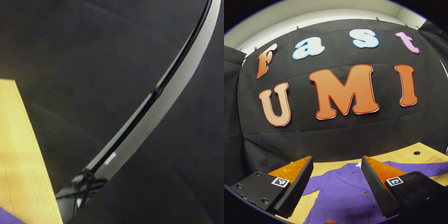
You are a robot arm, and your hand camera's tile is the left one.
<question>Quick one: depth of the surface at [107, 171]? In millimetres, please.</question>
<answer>872 mm</answer>
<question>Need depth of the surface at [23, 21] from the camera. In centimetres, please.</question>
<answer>42.5 cm</answer>
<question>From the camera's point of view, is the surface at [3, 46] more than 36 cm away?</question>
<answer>Yes</answer>
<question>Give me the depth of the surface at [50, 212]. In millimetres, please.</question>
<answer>290 mm</answer>
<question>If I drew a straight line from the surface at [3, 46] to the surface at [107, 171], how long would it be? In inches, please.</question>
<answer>25.7 in</answer>
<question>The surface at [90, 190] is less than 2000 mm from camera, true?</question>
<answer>Yes</answer>
